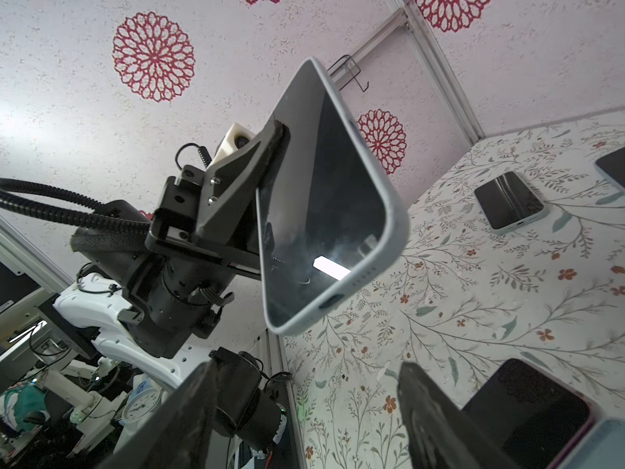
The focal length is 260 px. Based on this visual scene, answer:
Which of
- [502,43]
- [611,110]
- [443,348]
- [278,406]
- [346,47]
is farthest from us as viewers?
[346,47]

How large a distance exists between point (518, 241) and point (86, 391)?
56.39 inches

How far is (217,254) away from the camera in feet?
0.630

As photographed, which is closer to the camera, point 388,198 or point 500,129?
point 388,198

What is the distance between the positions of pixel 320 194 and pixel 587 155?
20.91 inches

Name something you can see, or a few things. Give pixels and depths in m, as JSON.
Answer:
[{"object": "black-faced phone", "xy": [525, 406], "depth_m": 0.240}, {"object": "phone case", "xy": [393, 228], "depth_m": 0.075}]

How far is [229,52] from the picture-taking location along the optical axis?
0.600 meters

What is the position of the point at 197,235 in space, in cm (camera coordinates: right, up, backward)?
(-7.6, 0.0, -17.2)

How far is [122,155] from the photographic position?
1.926ft

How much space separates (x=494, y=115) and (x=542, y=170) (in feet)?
0.961

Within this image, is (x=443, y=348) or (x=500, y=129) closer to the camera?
(x=443, y=348)

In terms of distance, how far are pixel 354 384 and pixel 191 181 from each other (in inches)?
13.65

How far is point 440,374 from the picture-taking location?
31.9 cm

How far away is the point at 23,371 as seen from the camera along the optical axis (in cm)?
68.6

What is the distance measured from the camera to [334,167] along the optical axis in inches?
4.13

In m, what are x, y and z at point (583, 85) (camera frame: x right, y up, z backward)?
(0.508, 0.263, -0.490)

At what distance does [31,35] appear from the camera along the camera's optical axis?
51.8cm

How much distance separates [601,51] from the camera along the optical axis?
0.441 meters
